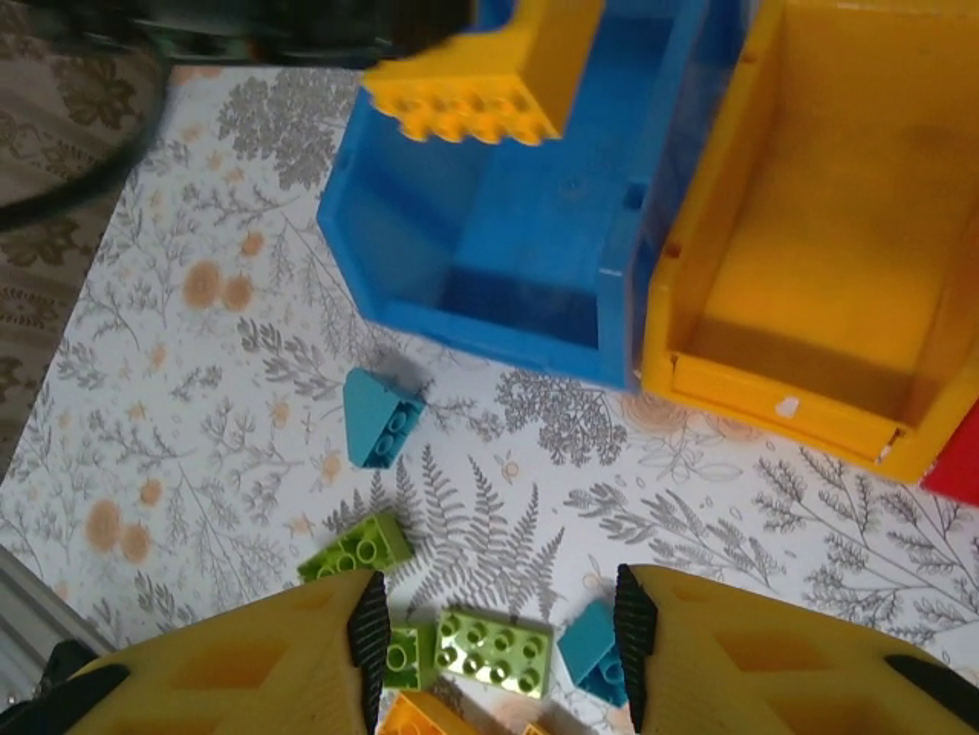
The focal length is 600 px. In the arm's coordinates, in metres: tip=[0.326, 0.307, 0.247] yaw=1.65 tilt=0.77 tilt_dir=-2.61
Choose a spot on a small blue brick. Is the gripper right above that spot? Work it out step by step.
Small blue brick: at (383, 412)
Spot straight below the gripper: (678, 536)
Gap right in the image ≈ -0.153 m
Gap up in the image ≈ 0.070 m
Image right, in the arm's axes = (cos(yaw), sin(yaw)) = (cos(1.65), sin(1.65)) = (-0.079, 0.997)
Image up, in the arm's axes = (-sin(yaw), cos(yaw)) = (-0.997, -0.079)
Move = gap right × image right + gap up × image up = -0.153 × (-0.079, 0.997) + 0.070 × (-0.997, -0.079) = (-0.058, -0.158) m
Target = tip + move = (0.326, 0.307) + (-0.058, -0.158) = (0.268, 0.149) m
Length of the move = √((-0.058)² + (-0.158)²) = 0.168 m
Lined up (within 0.02 m)? 0.168 ≥ 0.02, so no
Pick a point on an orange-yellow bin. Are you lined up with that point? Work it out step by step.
Orange-yellow bin: at (814, 291)
Spot straight below the gripper: (678, 536)
Gap right in the image ≈ 0.076 m
Gap up in the image ≈ 0.115 m
Image right, in the arm's axes = (cos(yaw), sin(yaw)) = (cos(1.65), sin(1.65)) = (-0.079, 0.997)
Image up, in the arm's axes = (-sin(yaw), cos(yaw)) = (-0.997, -0.079)
Move = gap right × image right + gap up × image up = 0.076 × (-0.079, 0.997) + 0.115 × (-0.997, -0.079) = (-0.121, 0.067) m
Target = tip + move = (0.326, 0.307) + (-0.121, 0.067) = (0.205, 0.374) m
Length of the move = √((-0.121)² + 0.067²) = 0.138 m
Lined up (within 0.02 m)? 0.138 ≥ 0.02, so no
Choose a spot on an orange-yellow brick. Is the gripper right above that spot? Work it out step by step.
Orange-yellow brick: at (505, 83)
Spot straight below the gripper: (678, 536)
Gap right in the image ≈ -0.013 m
Gap up in the image ≈ 0.130 m
Image right, in the arm's axes = (cos(yaw), sin(yaw)) = (cos(1.65), sin(1.65)) = (-0.079, 0.997)
Image up, in the arm's axes = (-sin(yaw), cos(yaw)) = (-0.997, -0.079)
Move = gap right × image right + gap up × image up = -0.013 × (-0.079, 0.997) + 0.130 × (-0.997, -0.079) = (-0.129, -0.023) m
Target = tip + move = (0.326, 0.307) + (-0.129, -0.023) = (0.197, 0.284) m
Length of the move = √((-0.129)² + (-0.023)²) = 0.131 m
Lined up (within 0.02 m)? 0.131 ≥ 0.02, so no
